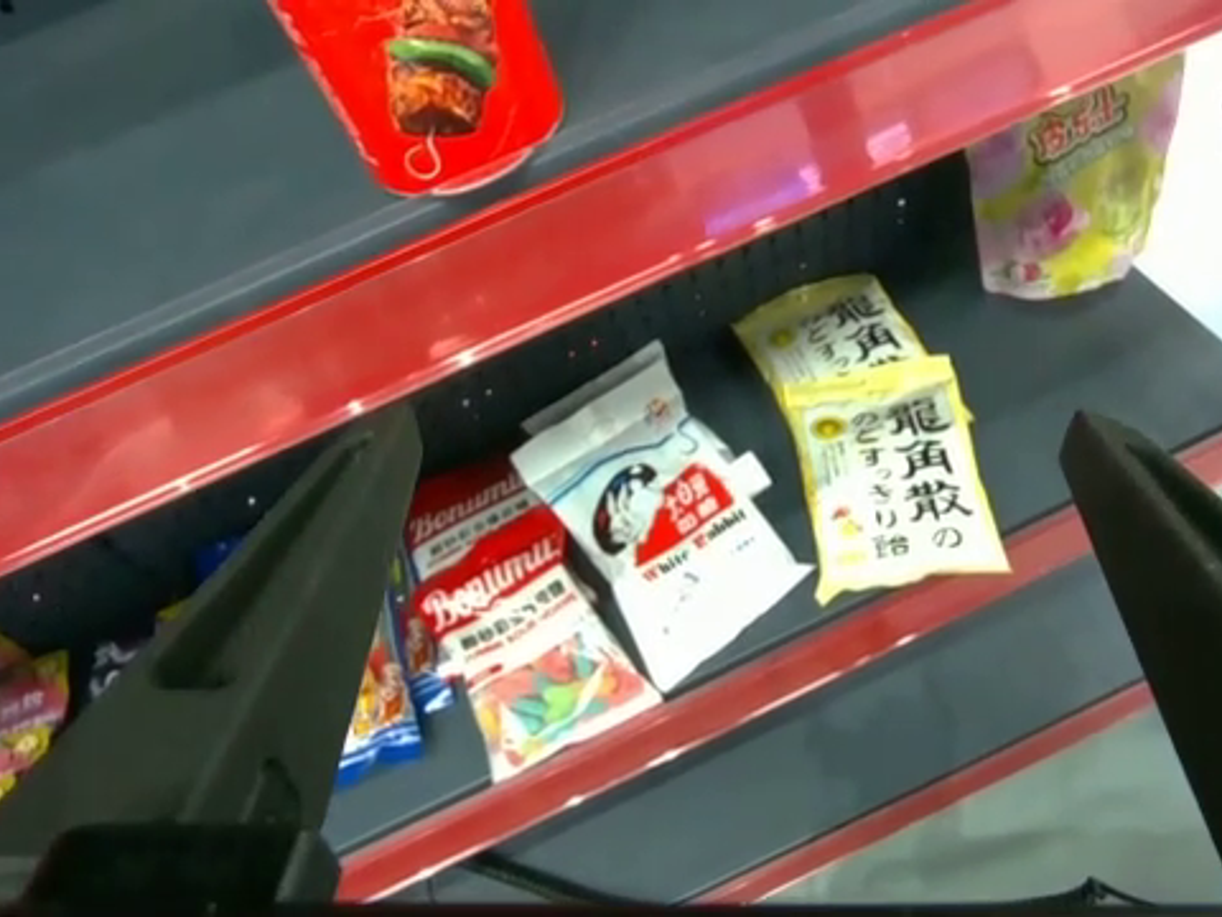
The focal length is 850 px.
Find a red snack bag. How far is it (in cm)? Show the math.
Location: (434, 75)
Edges: (329, 96), (558, 96)
Size in pixels = 558 - 329 = 229 px
Physical size: about 6.5 cm
Depth = focal length * physical size / size in pixels = 850 * 6.5 / 229 = 24.1 cm
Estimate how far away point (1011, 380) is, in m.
0.679
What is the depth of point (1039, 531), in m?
0.610
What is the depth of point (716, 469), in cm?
63.2
